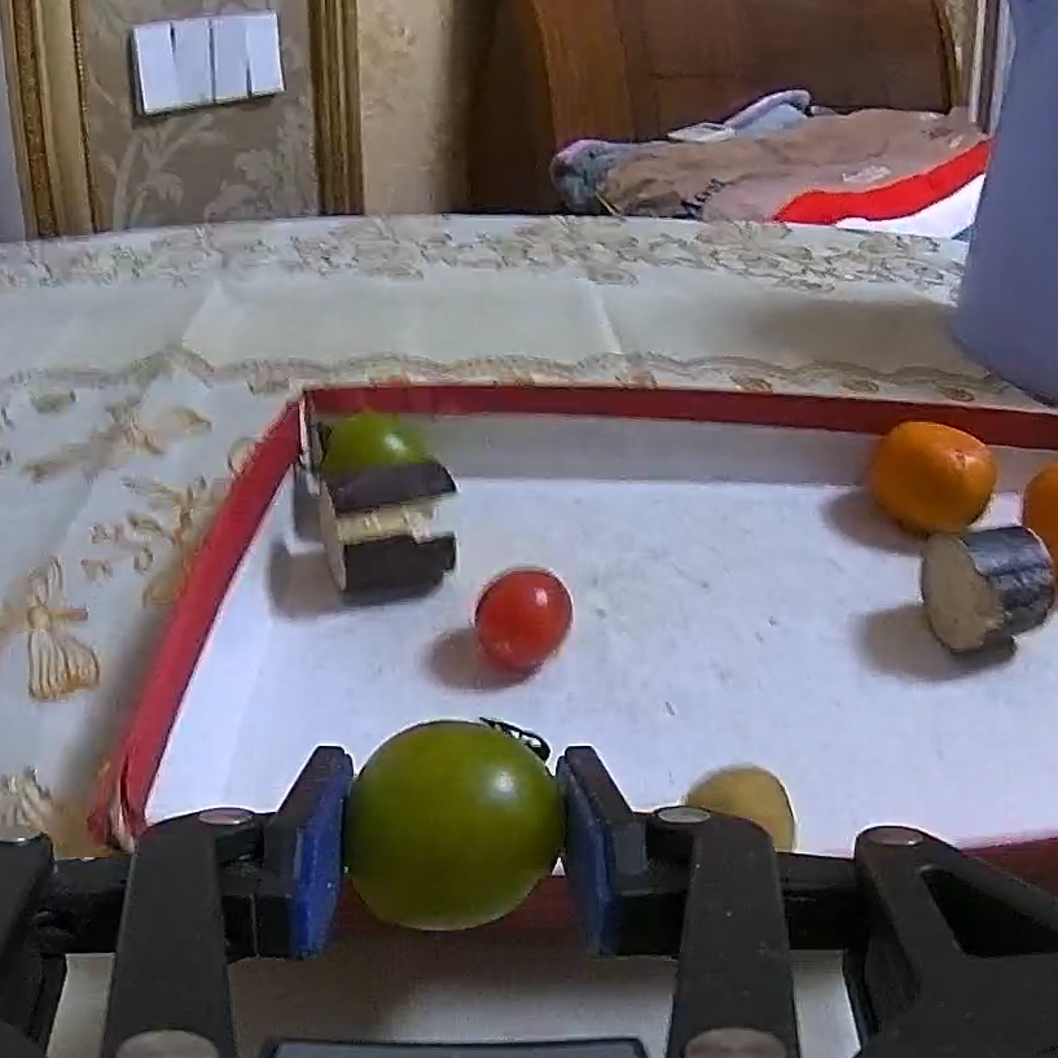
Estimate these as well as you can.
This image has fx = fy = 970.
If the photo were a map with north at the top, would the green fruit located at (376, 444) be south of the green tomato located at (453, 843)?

no

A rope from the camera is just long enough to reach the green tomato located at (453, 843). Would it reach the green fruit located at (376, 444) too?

no

